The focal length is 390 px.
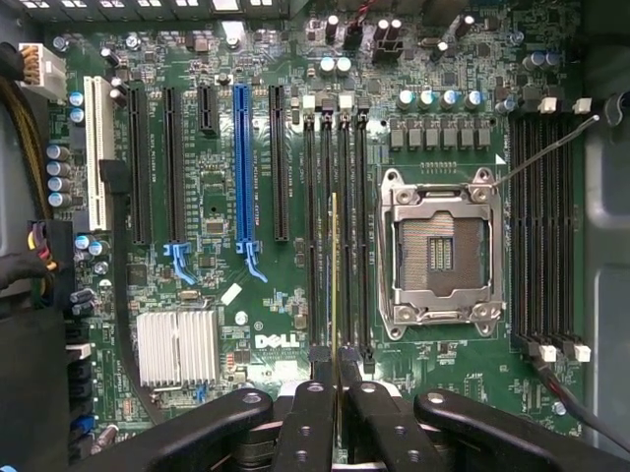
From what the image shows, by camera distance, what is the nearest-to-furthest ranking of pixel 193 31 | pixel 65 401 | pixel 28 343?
1. pixel 28 343
2. pixel 65 401
3. pixel 193 31

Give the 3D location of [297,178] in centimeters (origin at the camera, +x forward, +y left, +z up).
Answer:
(23.2, 1.0, 3.7)

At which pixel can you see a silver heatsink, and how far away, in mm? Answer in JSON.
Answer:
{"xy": [176, 346], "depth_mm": 227}

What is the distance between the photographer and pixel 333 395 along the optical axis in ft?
0.348

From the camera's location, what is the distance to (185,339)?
0.741ft

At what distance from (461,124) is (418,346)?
0.138 meters

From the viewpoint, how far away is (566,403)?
205 mm

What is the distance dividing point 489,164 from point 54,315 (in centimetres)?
26.0

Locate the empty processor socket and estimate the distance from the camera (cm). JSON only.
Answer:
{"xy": [440, 246], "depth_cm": 23.4}

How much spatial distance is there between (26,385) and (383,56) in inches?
9.94

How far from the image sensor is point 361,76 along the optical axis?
0.232m

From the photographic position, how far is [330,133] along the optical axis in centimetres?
22.9

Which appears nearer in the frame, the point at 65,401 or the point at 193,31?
the point at 65,401

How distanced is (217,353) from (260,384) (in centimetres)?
3.3

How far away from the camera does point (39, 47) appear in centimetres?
20.4

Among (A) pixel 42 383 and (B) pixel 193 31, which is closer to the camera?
(A) pixel 42 383

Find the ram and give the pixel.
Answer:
(335, 275)

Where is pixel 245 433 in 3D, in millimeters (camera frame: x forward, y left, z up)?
(94, 17, -47)

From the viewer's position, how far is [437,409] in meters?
0.097

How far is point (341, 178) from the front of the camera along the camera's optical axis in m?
0.231
